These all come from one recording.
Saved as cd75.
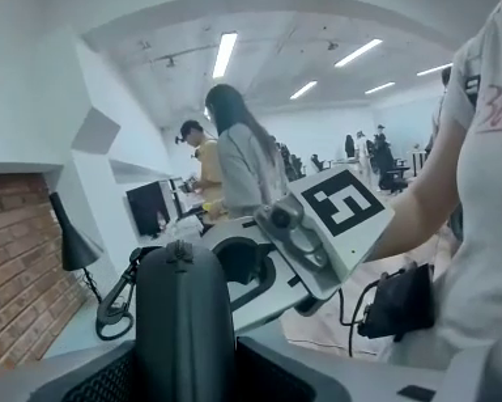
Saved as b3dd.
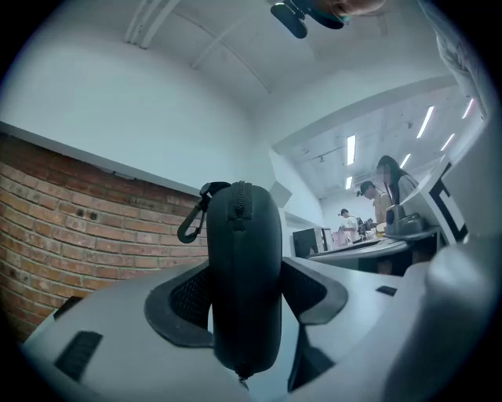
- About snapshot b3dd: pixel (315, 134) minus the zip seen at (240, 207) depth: 1.07 m
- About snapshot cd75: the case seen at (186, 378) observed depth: 0.05 m
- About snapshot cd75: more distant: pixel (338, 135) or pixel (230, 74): Pixel (338, 135)
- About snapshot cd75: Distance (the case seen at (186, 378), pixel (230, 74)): 4.35 m
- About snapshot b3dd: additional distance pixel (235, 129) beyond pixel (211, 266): 1.16 m
